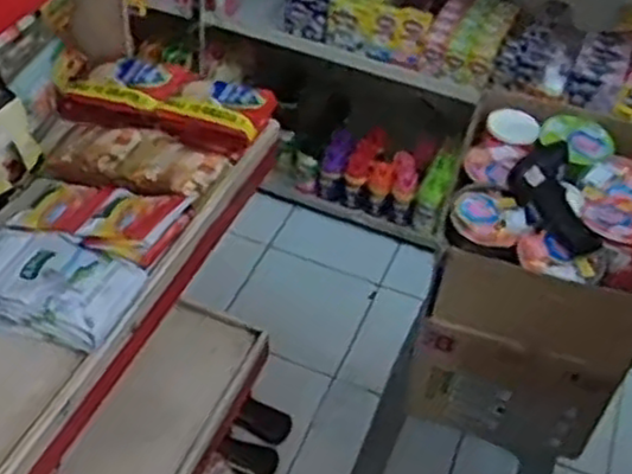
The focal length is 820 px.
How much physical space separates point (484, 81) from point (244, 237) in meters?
0.724

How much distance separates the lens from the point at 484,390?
1138 millimetres

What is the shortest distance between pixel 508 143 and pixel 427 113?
0.867 meters

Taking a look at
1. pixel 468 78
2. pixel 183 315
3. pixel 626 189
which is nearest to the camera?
pixel 626 189

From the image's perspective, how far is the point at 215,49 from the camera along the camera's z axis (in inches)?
80.20

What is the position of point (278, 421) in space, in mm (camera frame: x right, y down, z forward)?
(-79, 384, 1725)

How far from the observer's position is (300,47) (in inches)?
73.37

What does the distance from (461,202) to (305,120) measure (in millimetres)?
1240

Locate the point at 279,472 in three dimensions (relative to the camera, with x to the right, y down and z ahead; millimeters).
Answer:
(-73, 470, 1656)

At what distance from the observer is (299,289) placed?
204.5 centimetres

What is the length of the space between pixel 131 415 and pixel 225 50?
116.0cm

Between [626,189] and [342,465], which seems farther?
[342,465]

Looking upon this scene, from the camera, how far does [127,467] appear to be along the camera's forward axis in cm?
110.5

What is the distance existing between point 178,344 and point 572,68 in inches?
38.99

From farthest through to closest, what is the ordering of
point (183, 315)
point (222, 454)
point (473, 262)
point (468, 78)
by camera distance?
point (468, 78) → point (222, 454) → point (183, 315) → point (473, 262)

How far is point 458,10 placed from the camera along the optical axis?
1859 millimetres

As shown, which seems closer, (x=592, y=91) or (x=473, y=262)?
(x=473, y=262)

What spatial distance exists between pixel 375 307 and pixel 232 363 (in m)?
0.799

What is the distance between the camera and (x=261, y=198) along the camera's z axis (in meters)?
2.123

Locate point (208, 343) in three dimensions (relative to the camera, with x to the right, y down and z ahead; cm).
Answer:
(-15.9, 15.6, 121.8)

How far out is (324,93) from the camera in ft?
7.044

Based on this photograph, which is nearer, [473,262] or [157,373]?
[473,262]

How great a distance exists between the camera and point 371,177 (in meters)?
2.038
